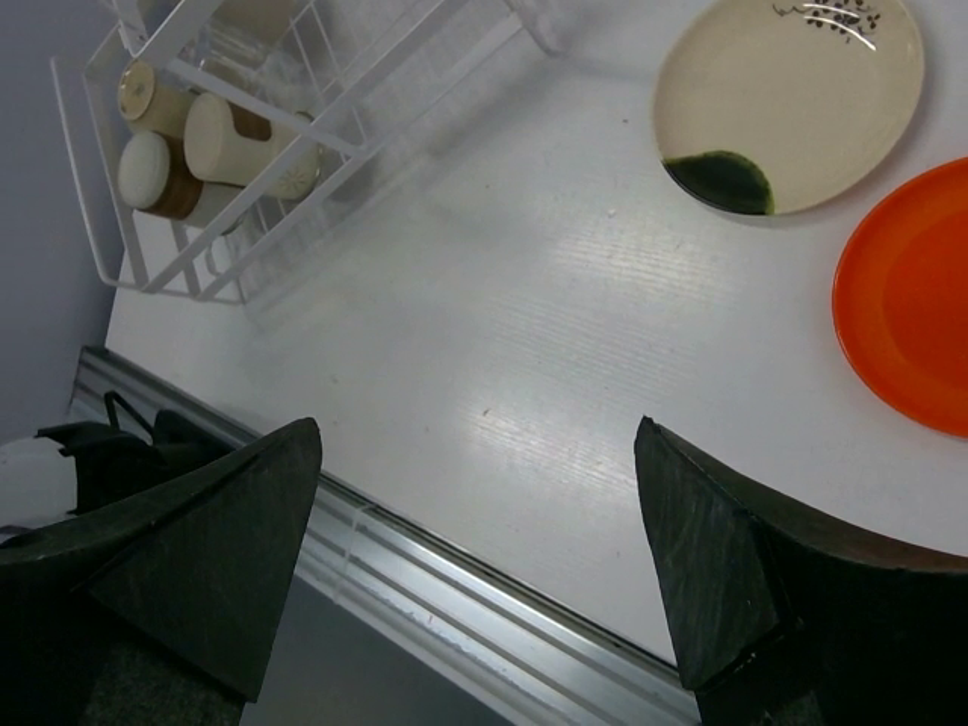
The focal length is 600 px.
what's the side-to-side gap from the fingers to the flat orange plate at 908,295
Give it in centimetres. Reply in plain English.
23.5 cm to the right, more or less.
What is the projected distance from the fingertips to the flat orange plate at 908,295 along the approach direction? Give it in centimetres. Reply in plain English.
16.0 cm more.
